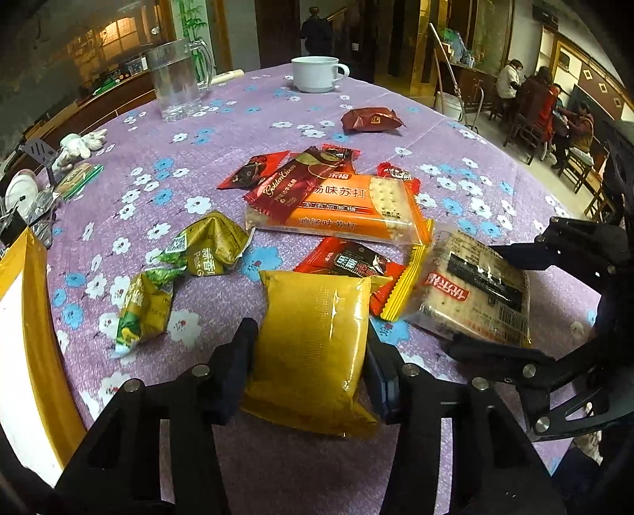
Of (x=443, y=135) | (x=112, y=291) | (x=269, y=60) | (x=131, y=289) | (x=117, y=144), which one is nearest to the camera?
(x=131, y=289)

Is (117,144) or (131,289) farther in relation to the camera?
(117,144)

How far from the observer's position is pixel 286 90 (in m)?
0.38

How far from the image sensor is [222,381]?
0.07 meters

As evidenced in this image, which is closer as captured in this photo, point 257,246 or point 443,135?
point 257,246

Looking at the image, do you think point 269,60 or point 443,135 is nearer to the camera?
point 443,135

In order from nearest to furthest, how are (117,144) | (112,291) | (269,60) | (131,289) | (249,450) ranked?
(249,450) → (131,289) → (112,291) → (117,144) → (269,60)

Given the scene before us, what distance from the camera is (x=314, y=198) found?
15.7 centimetres

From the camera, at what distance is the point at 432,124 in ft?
0.93

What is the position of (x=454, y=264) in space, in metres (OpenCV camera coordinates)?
(0.085, 0.003, 0.121)

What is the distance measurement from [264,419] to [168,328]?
7.9 cm

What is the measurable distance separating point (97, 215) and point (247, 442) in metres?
0.26

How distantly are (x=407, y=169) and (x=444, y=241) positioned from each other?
4.48 inches

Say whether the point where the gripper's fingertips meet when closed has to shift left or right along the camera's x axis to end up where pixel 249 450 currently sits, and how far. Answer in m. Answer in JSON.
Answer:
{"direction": "left", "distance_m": 0.027}

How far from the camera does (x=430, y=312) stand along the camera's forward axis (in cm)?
10.8

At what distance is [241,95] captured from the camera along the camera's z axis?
37.1 centimetres

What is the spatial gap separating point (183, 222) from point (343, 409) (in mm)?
173

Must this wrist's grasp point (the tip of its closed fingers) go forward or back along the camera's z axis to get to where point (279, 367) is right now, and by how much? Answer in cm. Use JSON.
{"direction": "back", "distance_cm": 3.6}

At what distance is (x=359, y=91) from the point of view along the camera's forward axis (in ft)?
1.19

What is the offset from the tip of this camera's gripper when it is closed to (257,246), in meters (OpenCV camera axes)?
(-0.032, -0.044, 0.033)

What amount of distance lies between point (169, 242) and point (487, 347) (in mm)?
217

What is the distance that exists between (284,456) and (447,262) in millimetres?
133

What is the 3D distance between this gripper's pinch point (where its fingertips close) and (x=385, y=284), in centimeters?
5.0

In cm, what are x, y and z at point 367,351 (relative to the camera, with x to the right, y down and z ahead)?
(2.5, 3.7, 9.1)

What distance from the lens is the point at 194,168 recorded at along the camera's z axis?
0.23 metres

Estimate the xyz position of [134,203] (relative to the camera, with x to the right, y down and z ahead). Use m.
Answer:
(-0.170, -0.056, 0.196)

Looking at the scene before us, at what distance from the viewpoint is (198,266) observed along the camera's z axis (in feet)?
0.46
